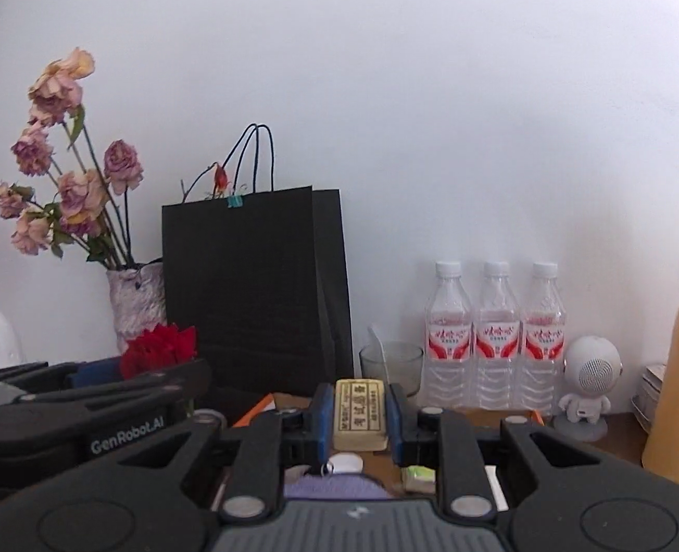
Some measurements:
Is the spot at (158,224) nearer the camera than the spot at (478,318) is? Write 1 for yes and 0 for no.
0

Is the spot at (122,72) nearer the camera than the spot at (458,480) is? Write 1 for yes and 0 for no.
0

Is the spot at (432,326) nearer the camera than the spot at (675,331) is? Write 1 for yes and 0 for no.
0

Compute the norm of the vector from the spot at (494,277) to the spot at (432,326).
10.0 cm

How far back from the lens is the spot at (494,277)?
Its depth is about 46.2 cm.

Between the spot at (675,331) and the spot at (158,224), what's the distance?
They're about 79.8 cm apart.

